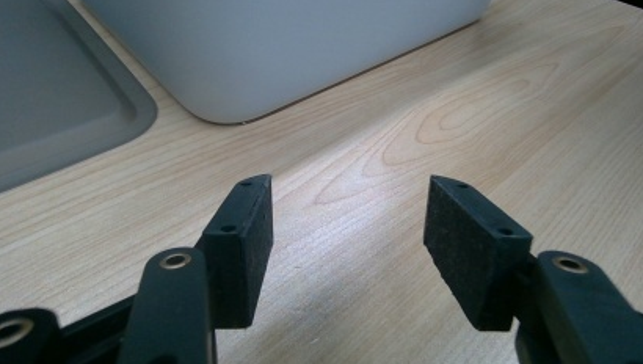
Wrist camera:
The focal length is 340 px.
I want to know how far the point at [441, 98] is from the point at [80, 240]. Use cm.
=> 21.3cm
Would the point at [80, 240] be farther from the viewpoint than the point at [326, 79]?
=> no
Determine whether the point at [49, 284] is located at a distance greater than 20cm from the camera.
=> no
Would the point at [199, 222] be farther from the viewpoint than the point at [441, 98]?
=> no
